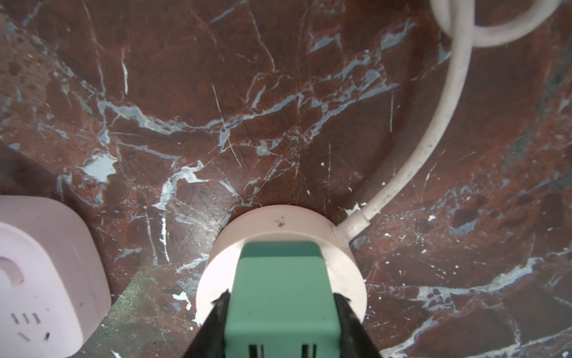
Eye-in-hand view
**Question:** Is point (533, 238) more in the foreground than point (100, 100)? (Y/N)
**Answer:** N

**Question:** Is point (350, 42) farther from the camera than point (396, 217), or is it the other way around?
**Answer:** point (396, 217)

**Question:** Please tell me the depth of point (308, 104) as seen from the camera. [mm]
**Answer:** around 119 mm

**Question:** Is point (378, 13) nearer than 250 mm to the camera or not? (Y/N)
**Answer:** Y

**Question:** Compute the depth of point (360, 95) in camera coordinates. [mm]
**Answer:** around 119 mm

